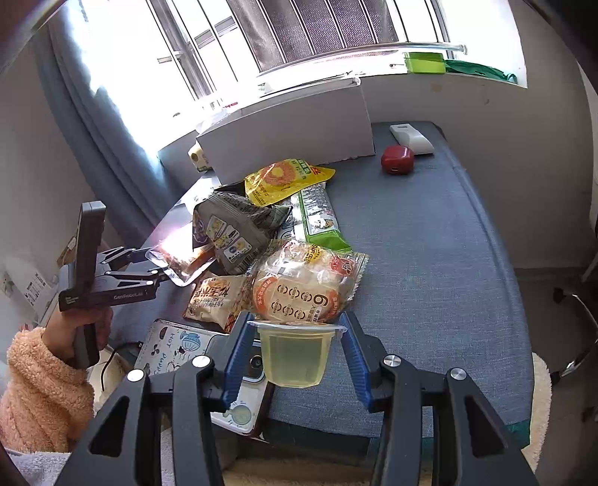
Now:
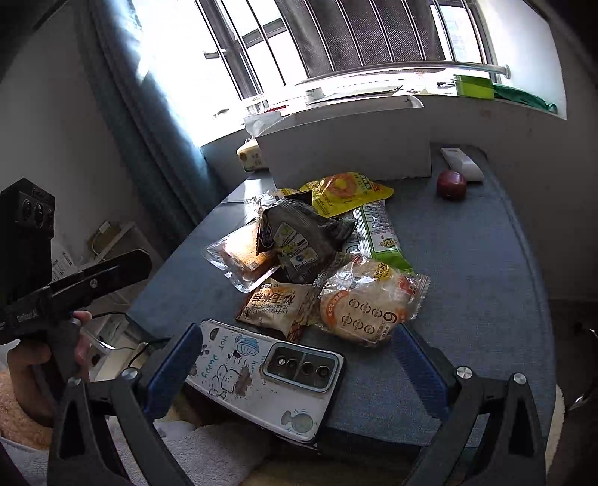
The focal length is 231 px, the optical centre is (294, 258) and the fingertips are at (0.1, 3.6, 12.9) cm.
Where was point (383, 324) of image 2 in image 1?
[313, 308]
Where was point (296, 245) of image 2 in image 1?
[227, 237]
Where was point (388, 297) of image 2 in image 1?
[317, 280]
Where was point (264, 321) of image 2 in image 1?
[204, 315]
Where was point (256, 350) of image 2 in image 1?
[198, 344]
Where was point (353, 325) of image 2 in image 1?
[283, 311]
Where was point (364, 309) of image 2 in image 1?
[293, 294]
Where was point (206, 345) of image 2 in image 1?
[156, 345]
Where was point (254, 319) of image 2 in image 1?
[197, 314]
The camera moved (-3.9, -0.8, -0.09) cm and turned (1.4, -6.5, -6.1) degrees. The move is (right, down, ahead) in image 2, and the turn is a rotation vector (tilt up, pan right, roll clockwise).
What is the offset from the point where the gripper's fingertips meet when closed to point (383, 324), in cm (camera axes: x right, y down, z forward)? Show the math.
Match in image 1: (313, 308)
Lens distortion: too large to triangulate
Depth ≈ 16.0 cm
Right of the camera ≈ 6.7 cm
Down from the camera ≈ 5.0 cm
Offset = (right, down, depth) - fingertips = (6.7, 5.0, 16.0) - (0.1, 3.6, 12.9) = (6.6, 1.4, 3.1) cm
Would closing now pinch that exact spot? no
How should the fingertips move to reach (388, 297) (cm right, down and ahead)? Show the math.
Match in image 1: (317, 280)
Lens distortion: too large to triangulate
Depth ≈ 16.8 cm
Right of the camera ≈ 7.3 cm
Down from the camera ≈ 3.1 cm
Offset = (right, down, depth) - fingertips = (7.3, 3.1, 16.8) - (0.1, 3.6, 12.9) = (7.2, -0.5, 3.9) cm
Would closing now pinch that exact spot? no
